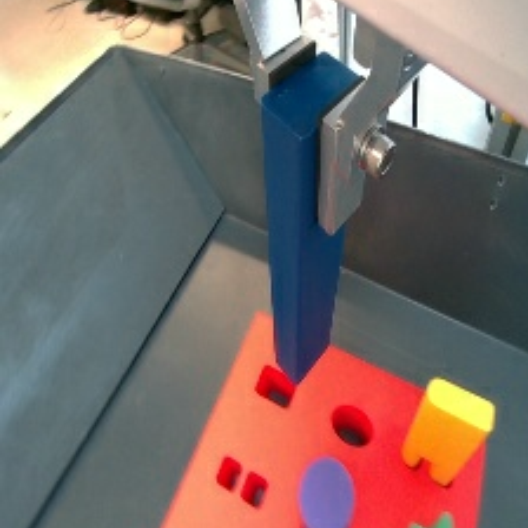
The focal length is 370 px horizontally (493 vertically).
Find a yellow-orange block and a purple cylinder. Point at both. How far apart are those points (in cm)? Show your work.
Yellow-orange block: pixel (451, 423), depth: about 23.3 cm
Purple cylinder: pixel (326, 498), depth: about 21.0 cm
Gap in the image plane: about 8.5 cm
Depth gap = 23.3 - 21.0 = 2.3 cm
Total distance = sqrt(gap in the image plane^2 + depth gap^2) = sqrt(8.5^2 + 2.3^2) = 8.8 cm
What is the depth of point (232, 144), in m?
0.463
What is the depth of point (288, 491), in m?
0.305
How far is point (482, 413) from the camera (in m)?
0.225
